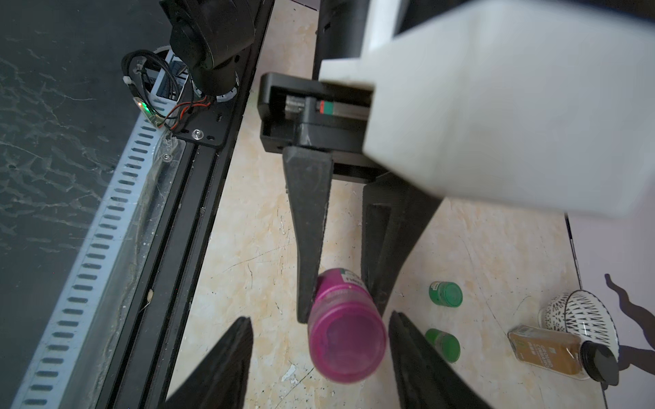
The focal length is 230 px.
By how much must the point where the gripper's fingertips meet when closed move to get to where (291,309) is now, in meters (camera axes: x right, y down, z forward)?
(-0.038, 0.092, 0.216)

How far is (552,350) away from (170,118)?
62.4 centimetres

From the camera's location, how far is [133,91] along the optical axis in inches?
12.61

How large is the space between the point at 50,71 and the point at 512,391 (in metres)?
0.809

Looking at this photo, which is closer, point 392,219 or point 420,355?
point 420,355

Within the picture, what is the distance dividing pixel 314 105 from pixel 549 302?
1.950ft

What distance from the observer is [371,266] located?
0.432 feet

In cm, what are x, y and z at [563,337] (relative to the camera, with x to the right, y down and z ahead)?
(35.0, 18.8, 32.8)

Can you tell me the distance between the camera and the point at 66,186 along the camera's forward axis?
281mm

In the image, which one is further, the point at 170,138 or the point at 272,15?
the point at 272,15

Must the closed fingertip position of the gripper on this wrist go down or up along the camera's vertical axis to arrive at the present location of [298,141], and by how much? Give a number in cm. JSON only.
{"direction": "up", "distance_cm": 7.1}

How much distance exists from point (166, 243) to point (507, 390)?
548 mm

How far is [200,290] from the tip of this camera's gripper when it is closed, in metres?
0.254

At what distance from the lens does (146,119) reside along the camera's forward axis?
328 millimetres

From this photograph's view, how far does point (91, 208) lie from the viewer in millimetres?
282

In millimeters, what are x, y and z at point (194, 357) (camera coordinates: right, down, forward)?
(-147, 176, 270)

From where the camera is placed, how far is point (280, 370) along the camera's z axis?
28.8cm

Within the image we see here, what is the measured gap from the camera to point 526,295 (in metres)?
0.421

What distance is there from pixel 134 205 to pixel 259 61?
11.48 inches

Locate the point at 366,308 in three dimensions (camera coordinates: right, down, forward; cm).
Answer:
(2.0, 4.3, 9.6)

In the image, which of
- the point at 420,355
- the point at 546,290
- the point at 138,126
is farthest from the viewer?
the point at 546,290

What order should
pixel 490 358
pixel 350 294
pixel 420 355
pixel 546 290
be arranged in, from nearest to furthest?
pixel 420 355 < pixel 350 294 < pixel 490 358 < pixel 546 290

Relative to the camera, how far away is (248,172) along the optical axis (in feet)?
1.146

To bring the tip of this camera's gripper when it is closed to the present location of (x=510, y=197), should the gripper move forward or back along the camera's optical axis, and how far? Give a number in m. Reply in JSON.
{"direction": "back", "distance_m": 0.062}

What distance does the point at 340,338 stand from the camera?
9.4 cm

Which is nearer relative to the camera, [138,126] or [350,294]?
[350,294]

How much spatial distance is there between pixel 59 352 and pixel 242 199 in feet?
0.781
